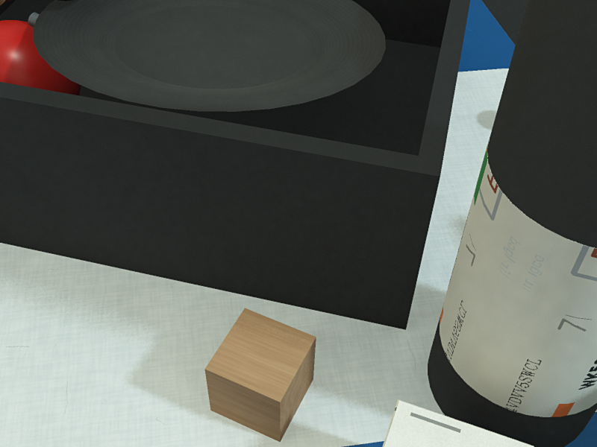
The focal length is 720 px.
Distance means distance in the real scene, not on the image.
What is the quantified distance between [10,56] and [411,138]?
0.903ft

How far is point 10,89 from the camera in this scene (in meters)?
0.360

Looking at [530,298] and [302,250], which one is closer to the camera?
[530,298]

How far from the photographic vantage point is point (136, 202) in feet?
1.273

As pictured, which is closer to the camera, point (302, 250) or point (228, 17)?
point (302, 250)

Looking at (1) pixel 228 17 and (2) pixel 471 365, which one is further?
(1) pixel 228 17

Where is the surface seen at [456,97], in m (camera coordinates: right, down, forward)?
(0.123, -0.099, 0.561)

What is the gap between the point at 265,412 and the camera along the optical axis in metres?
0.347

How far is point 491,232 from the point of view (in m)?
0.281

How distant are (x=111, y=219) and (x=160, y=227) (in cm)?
2.9

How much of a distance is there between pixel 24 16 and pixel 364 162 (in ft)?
1.398

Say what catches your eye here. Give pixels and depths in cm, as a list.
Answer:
- cube (261, 373): 34.3 cm
- plate (210, 50): 47.4 cm

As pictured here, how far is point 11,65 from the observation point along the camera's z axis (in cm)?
45.0

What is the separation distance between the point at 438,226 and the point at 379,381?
4.88 inches

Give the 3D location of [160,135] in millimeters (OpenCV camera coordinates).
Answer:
(-67, -42, 348)

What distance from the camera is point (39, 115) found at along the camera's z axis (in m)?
0.358

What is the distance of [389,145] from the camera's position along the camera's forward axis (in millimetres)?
515

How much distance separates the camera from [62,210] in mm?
410
